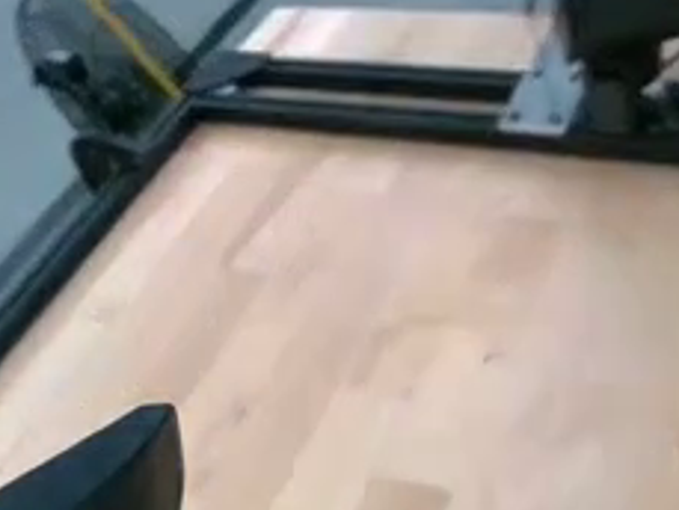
- Give the depth of pixel column 238, row 117 relative to the camera.
Options: 1368 millimeters | 825 millimeters
- 825 millimeters
- Distance of pixel column 653, row 90 from the lens?
Options: 1377 millimeters | 317 millimeters | 661 millimeters
- 661 millimeters
- Need depth of pixel column 627, row 357 from the camera.
Options: 118 millimeters | 555 millimeters | 256 millimeters | 55 millimeters
- 555 millimeters
